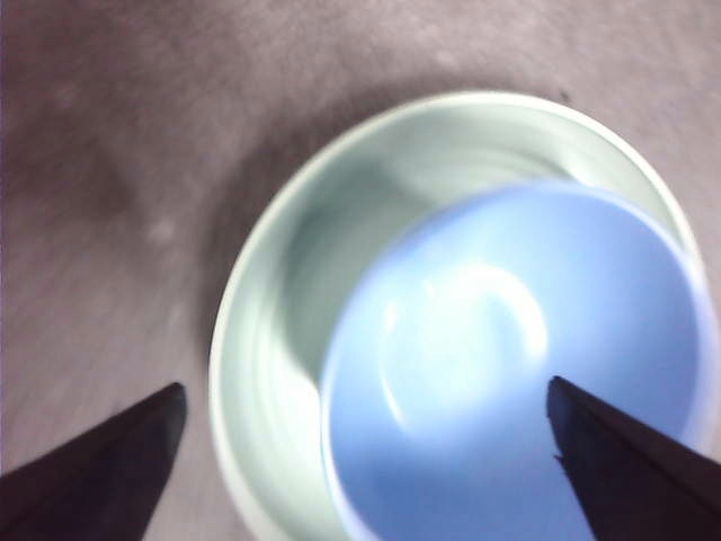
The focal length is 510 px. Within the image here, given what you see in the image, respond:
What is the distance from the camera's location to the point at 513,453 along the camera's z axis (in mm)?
207

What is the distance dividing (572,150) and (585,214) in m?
0.036

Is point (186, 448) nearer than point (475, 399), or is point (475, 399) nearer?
point (186, 448)

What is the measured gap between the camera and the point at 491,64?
0.665ft

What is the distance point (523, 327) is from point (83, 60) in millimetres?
191

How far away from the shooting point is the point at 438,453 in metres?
0.204

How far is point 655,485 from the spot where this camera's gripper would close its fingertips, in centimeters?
6.1

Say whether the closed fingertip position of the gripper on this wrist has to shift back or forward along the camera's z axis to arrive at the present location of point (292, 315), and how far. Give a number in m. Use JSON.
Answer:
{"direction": "forward", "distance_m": 0.065}

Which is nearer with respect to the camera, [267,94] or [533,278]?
[267,94]

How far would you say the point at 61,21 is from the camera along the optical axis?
166 mm

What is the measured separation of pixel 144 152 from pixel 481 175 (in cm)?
12.3

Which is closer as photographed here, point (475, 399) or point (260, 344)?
point (260, 344)

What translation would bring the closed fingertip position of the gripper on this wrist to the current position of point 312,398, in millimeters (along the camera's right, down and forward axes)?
(-23, 19, 73)

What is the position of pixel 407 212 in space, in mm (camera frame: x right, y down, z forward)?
(15, -23, 199)

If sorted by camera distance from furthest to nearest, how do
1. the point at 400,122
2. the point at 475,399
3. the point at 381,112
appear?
the point at 475,399, the point at 381,112, the point at 400,122

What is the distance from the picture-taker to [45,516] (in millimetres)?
77

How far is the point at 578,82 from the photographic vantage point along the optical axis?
0.213 meters

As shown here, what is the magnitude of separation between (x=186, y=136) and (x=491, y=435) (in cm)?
16.5

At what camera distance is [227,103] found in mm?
181

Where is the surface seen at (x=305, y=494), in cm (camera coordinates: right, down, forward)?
(-2.4, 8.5, 19.6)

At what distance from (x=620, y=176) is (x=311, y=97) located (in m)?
0.123

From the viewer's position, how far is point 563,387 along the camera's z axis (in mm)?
114

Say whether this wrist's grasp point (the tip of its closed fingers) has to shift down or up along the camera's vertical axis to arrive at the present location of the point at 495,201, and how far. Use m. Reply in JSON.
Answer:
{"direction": "up", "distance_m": 0.052}

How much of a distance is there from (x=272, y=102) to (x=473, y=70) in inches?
3.13

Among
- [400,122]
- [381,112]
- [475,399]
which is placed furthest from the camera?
[475,399]

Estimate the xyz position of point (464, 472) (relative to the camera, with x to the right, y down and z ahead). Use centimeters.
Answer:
(3.8, 7.9, 20.1)

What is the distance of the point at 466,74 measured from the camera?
20.1cm
